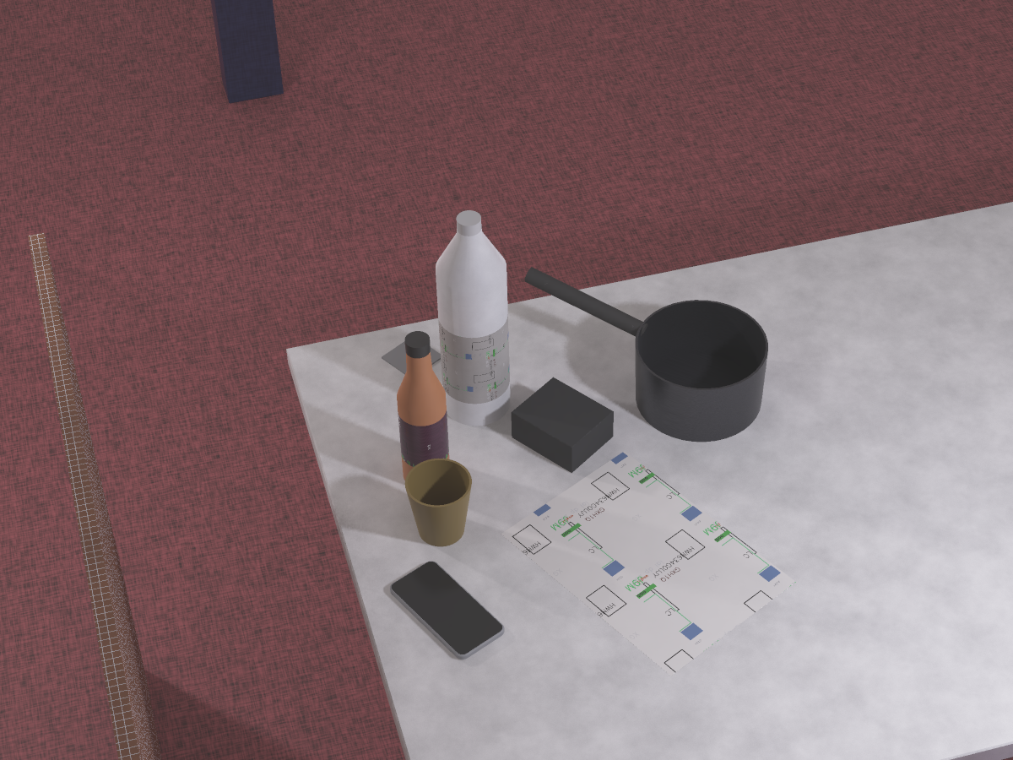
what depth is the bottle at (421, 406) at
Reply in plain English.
It's 249 centimeters away.
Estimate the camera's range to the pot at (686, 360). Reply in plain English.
That's 274 centimeters.
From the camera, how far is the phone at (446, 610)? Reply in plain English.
Close to 243 centimeters.
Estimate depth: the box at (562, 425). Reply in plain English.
I'd say 260 centimeters.
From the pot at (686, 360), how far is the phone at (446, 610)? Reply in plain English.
approx 53 centimeters
